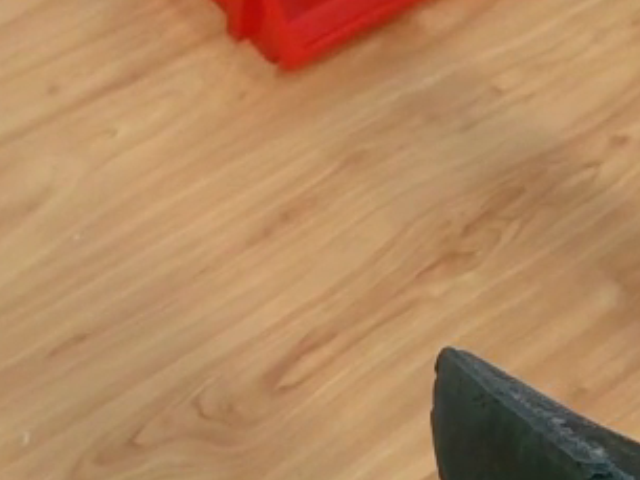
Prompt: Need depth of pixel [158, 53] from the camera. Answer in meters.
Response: 0.607

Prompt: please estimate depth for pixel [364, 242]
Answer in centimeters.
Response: 55.6

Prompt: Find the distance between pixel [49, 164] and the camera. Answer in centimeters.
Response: 55.2

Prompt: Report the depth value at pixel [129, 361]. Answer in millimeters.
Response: 496

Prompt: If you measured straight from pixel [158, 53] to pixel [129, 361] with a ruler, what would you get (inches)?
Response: 8.8

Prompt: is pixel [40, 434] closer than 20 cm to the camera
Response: No.

